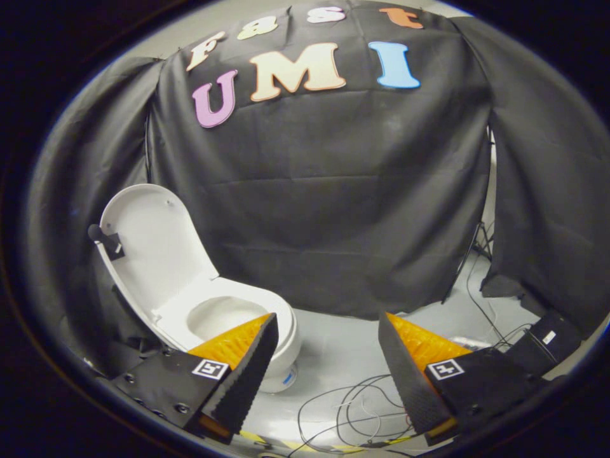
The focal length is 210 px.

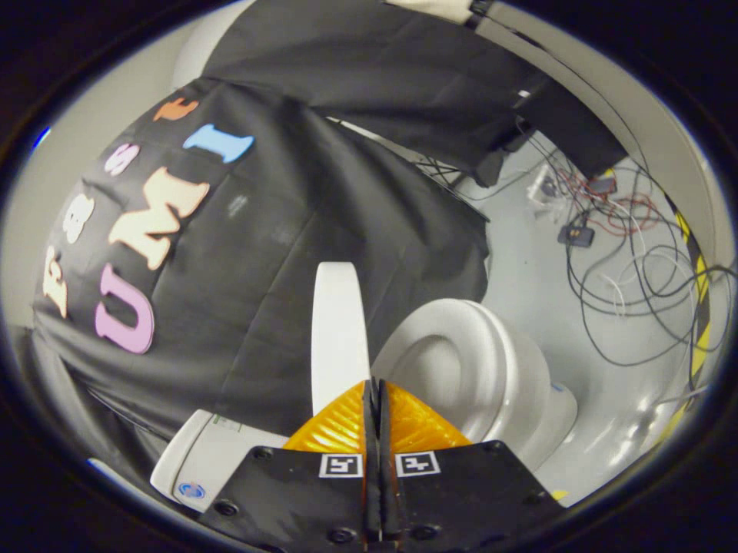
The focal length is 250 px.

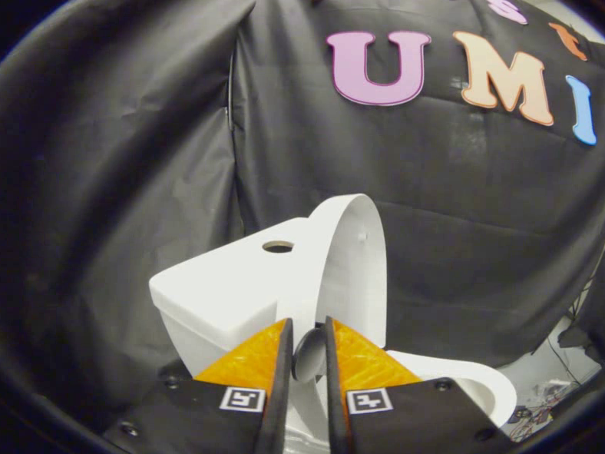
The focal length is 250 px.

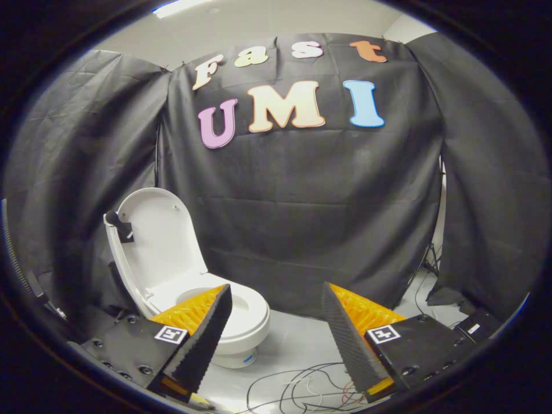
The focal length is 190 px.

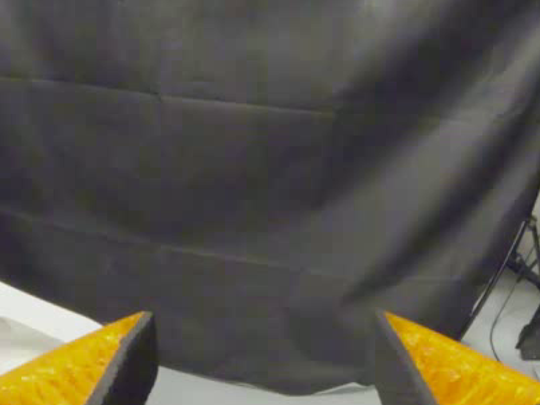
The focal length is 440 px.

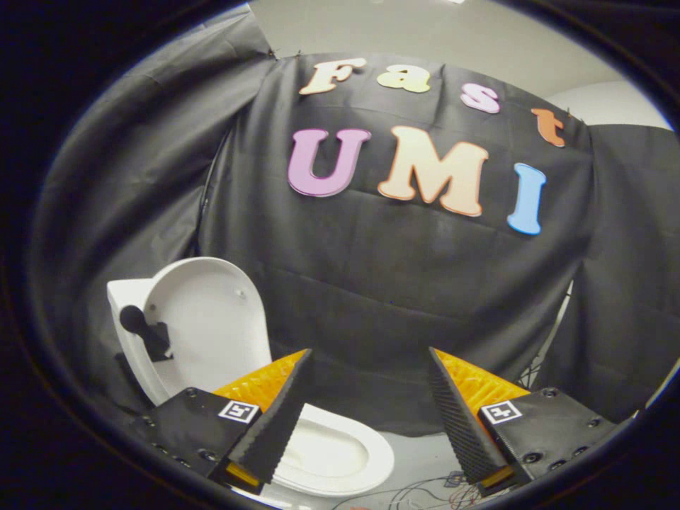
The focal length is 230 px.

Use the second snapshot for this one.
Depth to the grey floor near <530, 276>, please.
633 mm.
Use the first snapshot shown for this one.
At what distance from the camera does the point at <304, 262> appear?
894 mm.
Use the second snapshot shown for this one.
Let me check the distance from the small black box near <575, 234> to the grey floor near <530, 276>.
204 mm.
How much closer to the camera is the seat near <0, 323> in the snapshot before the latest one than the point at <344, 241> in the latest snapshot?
272 mm.
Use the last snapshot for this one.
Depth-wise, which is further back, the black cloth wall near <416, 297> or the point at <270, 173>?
The point at <270, 173>.
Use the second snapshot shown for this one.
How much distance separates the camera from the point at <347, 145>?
837 mm.
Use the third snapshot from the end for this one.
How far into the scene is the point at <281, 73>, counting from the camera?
721 mm.
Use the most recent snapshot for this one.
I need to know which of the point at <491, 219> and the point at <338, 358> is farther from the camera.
The point at <338, 358>.
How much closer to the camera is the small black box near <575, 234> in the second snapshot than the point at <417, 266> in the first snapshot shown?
247 mm.
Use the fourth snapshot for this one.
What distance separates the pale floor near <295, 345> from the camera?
578 mm.
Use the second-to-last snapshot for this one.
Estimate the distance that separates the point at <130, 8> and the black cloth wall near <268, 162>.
407 mm.
